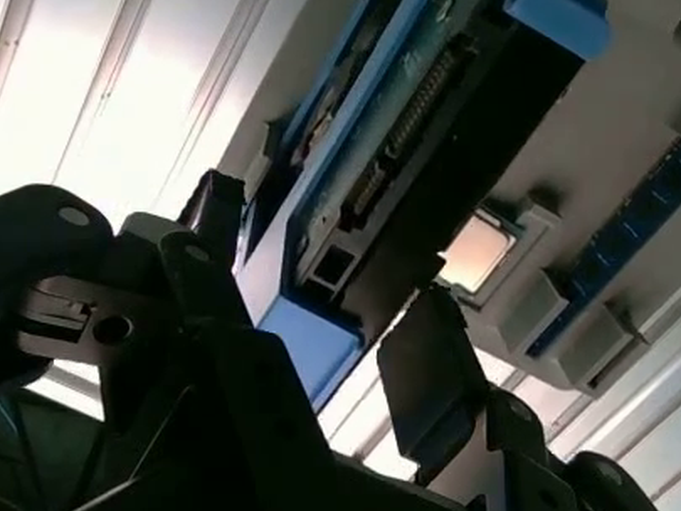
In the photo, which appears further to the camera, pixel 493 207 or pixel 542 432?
pixel 493 207

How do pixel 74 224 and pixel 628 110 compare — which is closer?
pixel 74 224

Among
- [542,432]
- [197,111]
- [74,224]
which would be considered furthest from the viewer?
[197,111]

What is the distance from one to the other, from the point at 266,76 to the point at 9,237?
0.192 meters

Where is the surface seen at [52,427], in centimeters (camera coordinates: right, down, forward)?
(-60.9, 36.5, 134.4)

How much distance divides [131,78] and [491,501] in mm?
230

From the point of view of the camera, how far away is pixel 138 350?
102 millimetres

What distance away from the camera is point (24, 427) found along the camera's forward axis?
1.235 meters

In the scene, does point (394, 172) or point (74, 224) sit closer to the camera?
point (74, 224)

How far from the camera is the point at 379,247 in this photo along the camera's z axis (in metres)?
0.134

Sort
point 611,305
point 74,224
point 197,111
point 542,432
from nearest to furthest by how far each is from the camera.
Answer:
point 74,224, point 542,432, point 197,111, point 611,305

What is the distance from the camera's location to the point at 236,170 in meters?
0.279

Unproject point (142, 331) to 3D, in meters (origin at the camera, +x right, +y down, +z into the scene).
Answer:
(-0.031, 0.012, 0.101)

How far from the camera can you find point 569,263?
1.002 feet

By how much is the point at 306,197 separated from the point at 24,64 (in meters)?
0.166

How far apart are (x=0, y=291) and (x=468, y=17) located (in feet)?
0.288

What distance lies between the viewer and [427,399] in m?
0.131

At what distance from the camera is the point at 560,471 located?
11.5 cm

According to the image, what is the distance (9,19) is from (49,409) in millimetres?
1242

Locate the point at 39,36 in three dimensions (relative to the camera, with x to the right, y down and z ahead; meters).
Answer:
(-0.119, -0.087, 0.258)

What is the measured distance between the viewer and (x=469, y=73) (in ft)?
0.399

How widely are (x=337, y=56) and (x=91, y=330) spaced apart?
0.554 ft

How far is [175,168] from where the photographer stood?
0.286 meters
